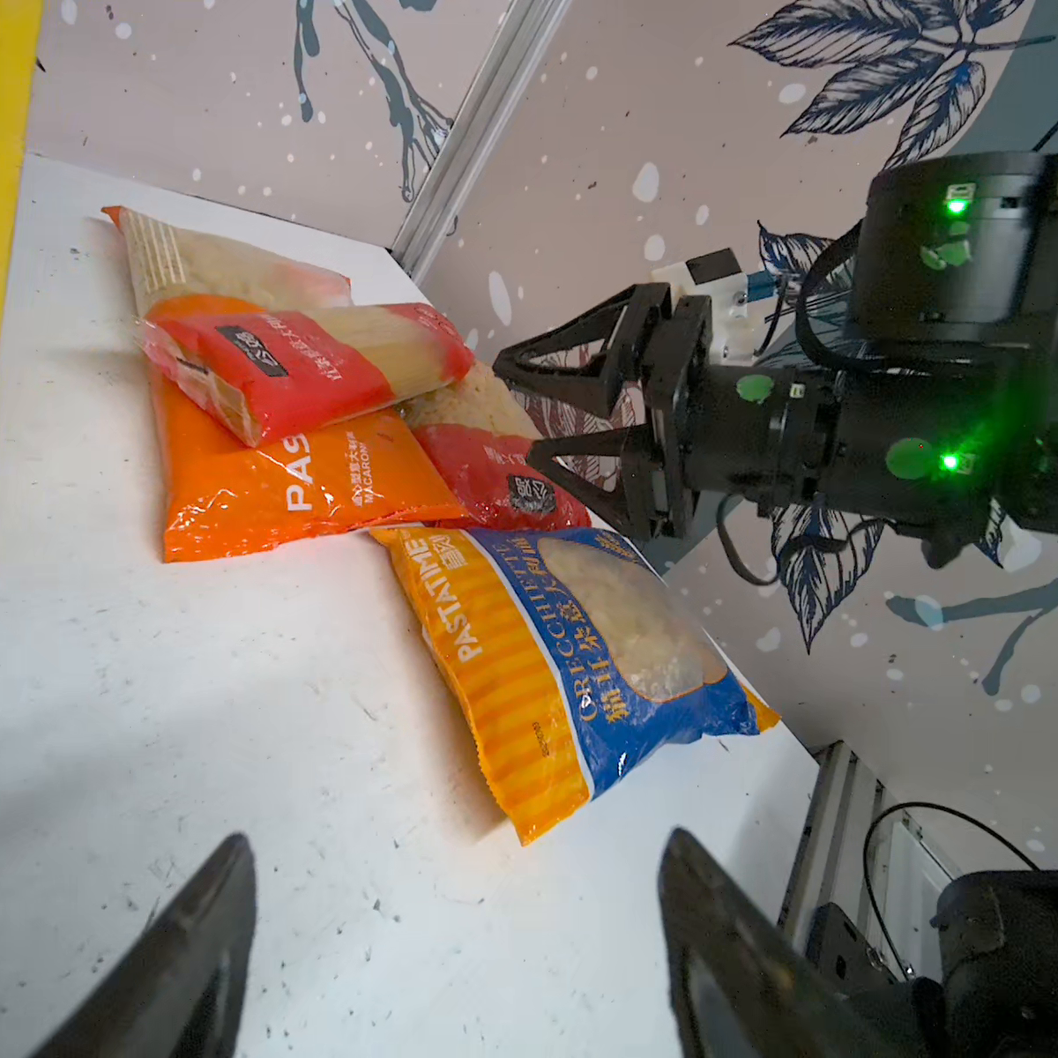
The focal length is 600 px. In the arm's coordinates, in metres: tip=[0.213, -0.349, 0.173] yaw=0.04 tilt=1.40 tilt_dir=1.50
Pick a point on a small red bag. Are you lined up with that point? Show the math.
Small red bag: at (473, 482)
Where the gripper would land if it went straight down: below the image
Gap right in the image ≈ 0.093 m
Gap up in the image ≈ 0.304 m
Image right, in the arm's axes = (cos(yaw), sin(yaw)) = (cos(0.04), sin(0.04)) = (0.999, 0.040)
Image up, in the arm's axes = (-sin(yaw), cos(yaw)) = (-0.040, 0.999)
Move = gap right · image right + gap up · image up = 0.093 · (0.999, 0.040) + 0.304 · (-0.040, 0.999) = (0.081, 0.307) m
New position = tip + move = (0.213, -0.349) + (0.081, 0.307) = (0.294, -0.042) m
Length of the move = √(0.081² + 0.307²) = 0.318 m
Lined up (within 0.02 m)? 0.318 ≥ 0.02, so no
